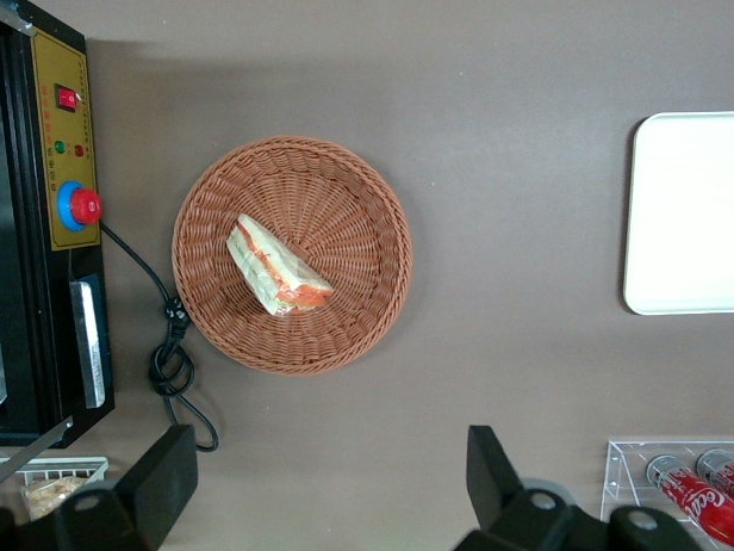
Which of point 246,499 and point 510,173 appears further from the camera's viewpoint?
point 246,499

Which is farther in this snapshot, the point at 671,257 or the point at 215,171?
the point at 671,257

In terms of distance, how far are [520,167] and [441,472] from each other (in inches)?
17.52

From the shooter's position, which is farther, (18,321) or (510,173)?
(510,173)

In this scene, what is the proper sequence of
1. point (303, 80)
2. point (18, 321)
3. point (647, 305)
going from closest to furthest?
point (18, 321)
point (303, 80)
point (647, 305)

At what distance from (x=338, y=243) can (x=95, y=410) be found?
0.371m

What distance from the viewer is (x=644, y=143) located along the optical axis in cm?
60.0

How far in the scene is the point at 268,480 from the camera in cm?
66.9

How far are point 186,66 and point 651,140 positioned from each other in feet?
1.981

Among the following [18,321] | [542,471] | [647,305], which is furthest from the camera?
[542,471]

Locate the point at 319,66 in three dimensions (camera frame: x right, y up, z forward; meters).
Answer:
(-0.059, 0.263, 0.586)

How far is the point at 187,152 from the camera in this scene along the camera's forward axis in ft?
1.967

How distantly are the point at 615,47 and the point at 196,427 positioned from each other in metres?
0.757

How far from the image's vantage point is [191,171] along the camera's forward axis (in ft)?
1.978

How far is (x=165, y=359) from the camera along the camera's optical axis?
62.3cm

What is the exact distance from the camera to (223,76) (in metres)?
0.587

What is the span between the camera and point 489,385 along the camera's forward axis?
65.1 centimetres

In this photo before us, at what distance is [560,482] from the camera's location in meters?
0.674

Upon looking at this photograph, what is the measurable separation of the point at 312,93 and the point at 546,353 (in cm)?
47.1

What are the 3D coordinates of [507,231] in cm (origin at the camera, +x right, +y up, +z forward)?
(18.7, 5.8, 61.9)

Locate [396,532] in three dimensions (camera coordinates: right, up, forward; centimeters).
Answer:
(4.4, -38.7, 68.3)

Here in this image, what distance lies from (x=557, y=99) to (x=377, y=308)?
354 mm

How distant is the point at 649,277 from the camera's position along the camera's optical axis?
2.056 ft
